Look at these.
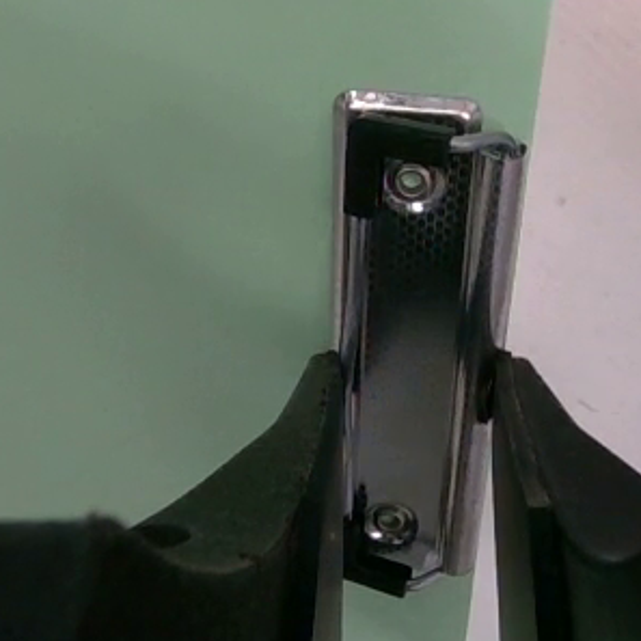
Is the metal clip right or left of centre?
right
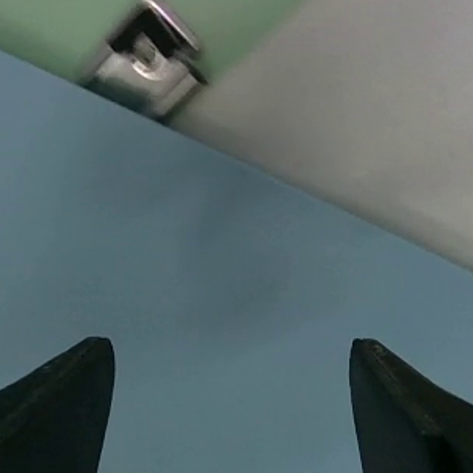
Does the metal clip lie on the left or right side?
left
